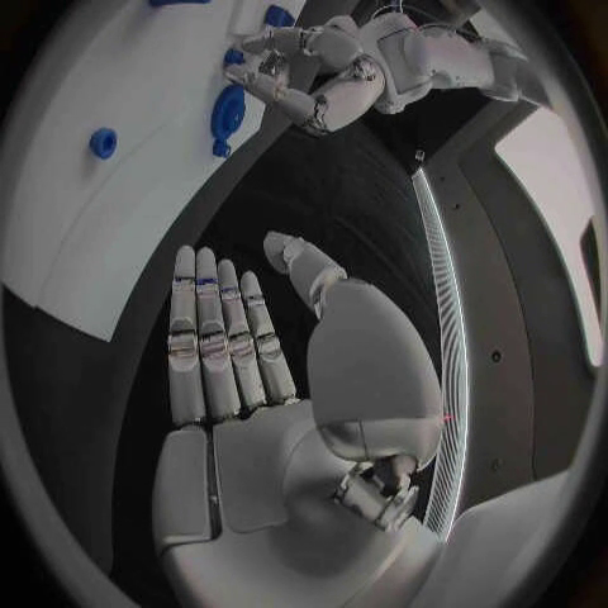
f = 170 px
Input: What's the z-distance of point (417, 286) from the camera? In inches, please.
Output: ~48 in
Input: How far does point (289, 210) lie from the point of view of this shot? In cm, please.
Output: ~82 cm
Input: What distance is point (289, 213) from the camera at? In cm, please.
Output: ~81 cm
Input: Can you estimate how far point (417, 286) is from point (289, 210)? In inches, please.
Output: ~45 in
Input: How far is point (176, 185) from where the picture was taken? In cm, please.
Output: ~15 cm
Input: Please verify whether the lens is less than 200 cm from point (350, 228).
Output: yep
